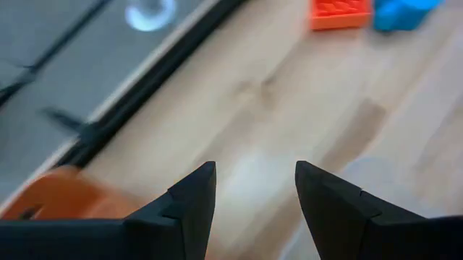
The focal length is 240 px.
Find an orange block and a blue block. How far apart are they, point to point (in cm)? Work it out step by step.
Orange block: at (335, 14), depth ≈ 26.4 cm
Blue block: at (401, 14), depth ≈ 25.2 cm
Gap in the image plane ≈ 6.7 cm
Depth gap = 26.4 - 25.2 = 1.2 cm
Straight-line distance = √(gap in the image plane² + depth gap²) = √(6.7² + 1.2²) = 6.8 cm
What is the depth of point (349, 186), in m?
0.08
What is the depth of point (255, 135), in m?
0.26
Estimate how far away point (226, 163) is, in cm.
25.4
